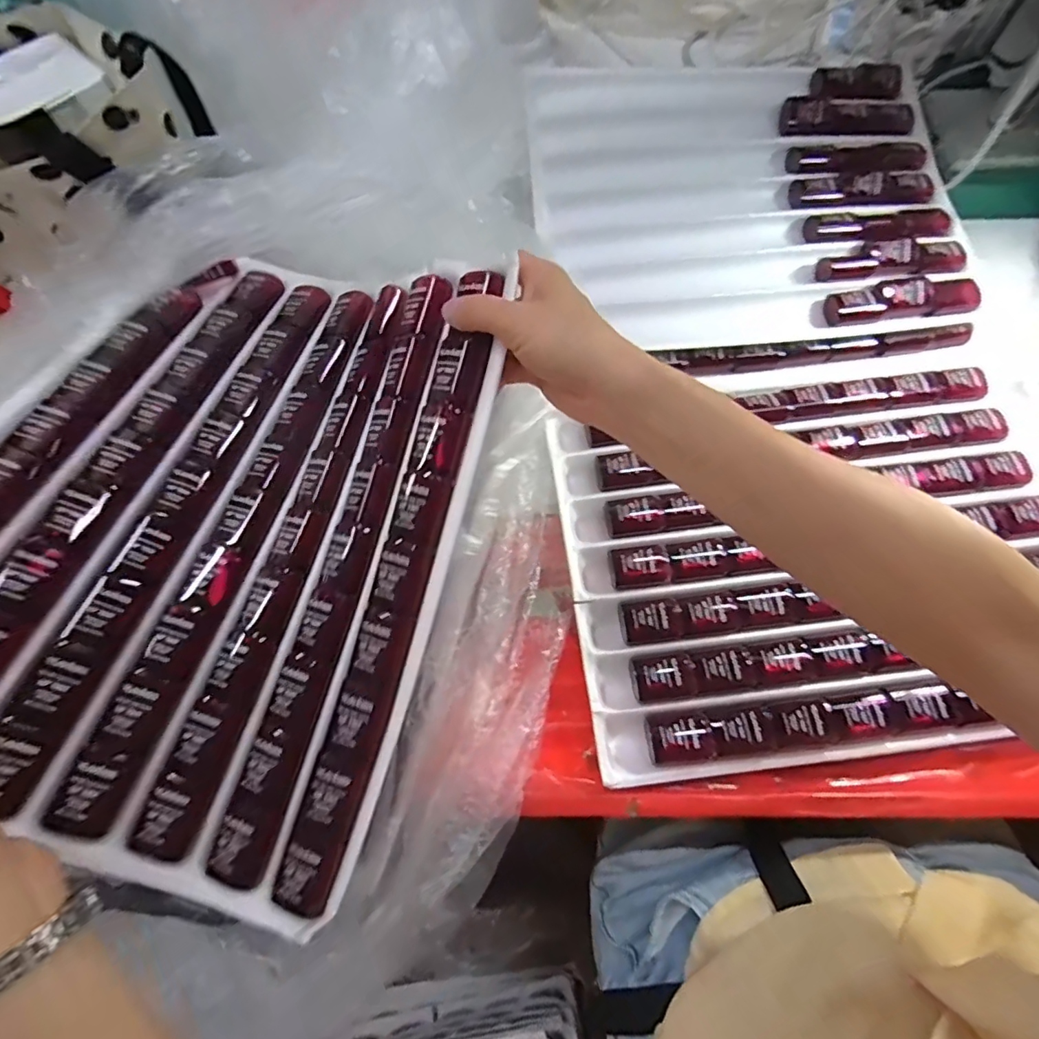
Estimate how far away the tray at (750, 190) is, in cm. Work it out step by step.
Opposite edges: (536, 232), (962, 226)
Actual size ≈ 40.9 cm
Size in pixels = sqrt((962 - 536)^2 + (232 - 226)^2) = 426 px
Focal length ≈ 550 px
Distance from the camera = focal length * actual size / size in pixels = 550 * 40.9 / 426 = 52.8 cm
